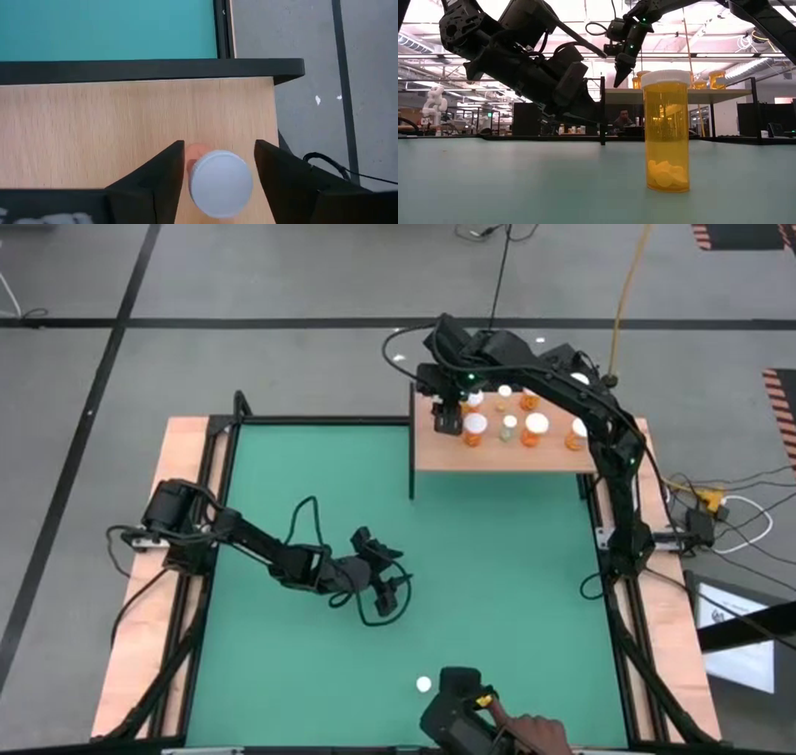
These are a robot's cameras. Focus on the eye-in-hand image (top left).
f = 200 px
- fingertips → the white-capped orange bottle located at (221, 183): 1.1 inches
